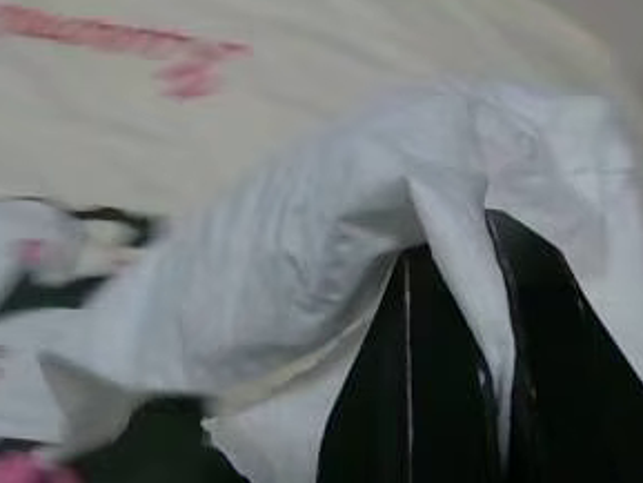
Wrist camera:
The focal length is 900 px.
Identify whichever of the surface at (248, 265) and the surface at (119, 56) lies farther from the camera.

the surface at (119, 56)

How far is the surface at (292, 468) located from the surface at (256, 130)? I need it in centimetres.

roughly 37 cm

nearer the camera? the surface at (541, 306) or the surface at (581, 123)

the surface at (541, 306)

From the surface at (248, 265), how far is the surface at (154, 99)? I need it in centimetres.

roughly 38 cm

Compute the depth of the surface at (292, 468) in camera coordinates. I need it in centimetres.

roughly 12 cm

